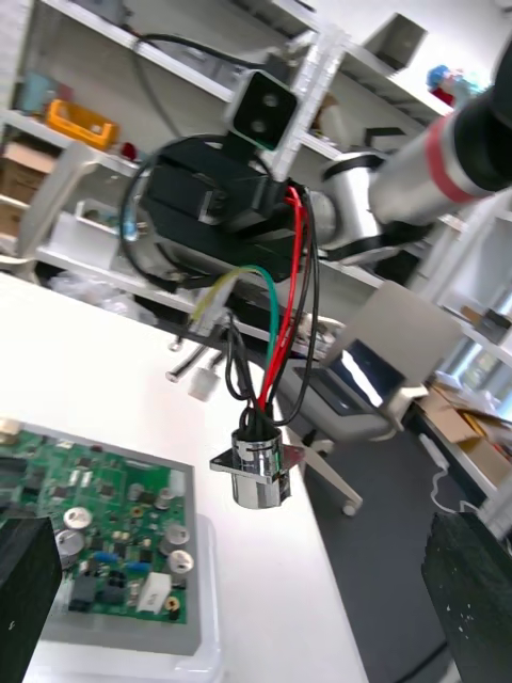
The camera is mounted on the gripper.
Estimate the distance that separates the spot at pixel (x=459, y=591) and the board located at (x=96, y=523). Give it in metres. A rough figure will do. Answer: roughly 0.28 m
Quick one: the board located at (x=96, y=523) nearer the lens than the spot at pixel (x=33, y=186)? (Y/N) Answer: Y
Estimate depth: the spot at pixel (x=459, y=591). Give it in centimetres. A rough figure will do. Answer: roughly 9 cm
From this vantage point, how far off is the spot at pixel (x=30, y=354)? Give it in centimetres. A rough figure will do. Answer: roughly 67 cm
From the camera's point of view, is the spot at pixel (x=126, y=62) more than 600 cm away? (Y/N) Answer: N
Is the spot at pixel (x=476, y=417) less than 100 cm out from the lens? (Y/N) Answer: N
